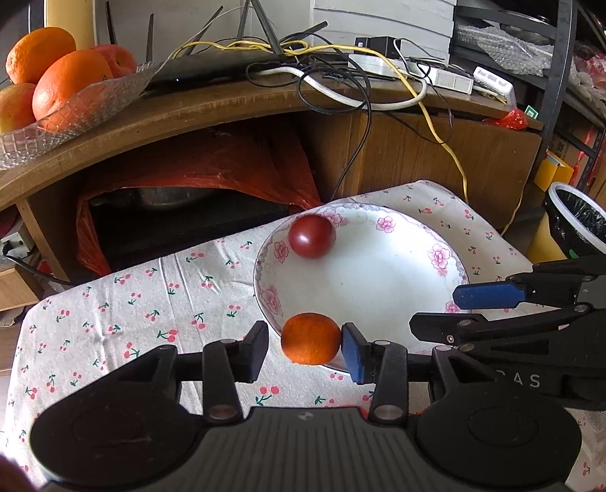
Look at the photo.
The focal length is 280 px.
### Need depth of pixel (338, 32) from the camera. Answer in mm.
It's roughly 440 millimetres from the lens.

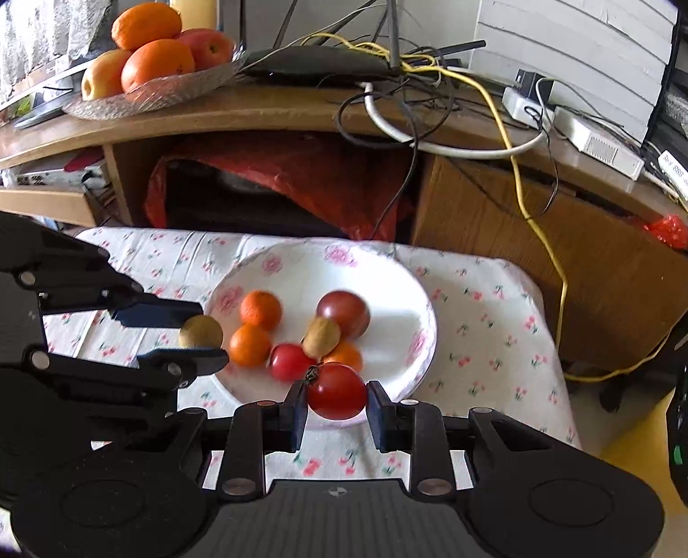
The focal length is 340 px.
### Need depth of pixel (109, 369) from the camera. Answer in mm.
It's roughly 92 millimetres from the lens.

